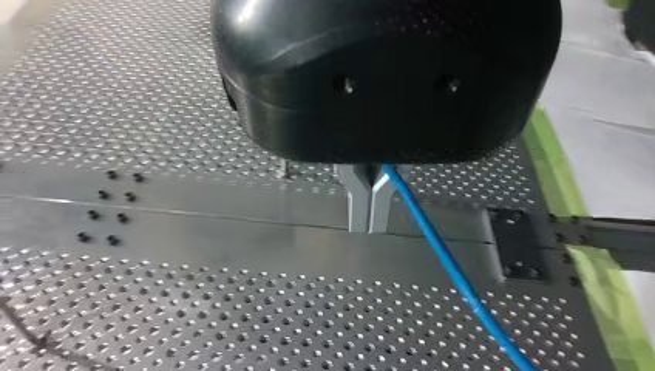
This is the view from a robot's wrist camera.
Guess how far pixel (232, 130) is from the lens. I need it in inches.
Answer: 24 inches or so.
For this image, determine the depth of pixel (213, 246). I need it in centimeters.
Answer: It's 50 centimeters away.
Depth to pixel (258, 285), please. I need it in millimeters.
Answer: Roughly 476 millimeters.
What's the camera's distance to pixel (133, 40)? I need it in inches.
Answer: It's about 29 inches away.
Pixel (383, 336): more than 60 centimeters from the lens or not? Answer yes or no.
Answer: No
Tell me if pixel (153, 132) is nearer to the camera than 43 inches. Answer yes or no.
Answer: Yes
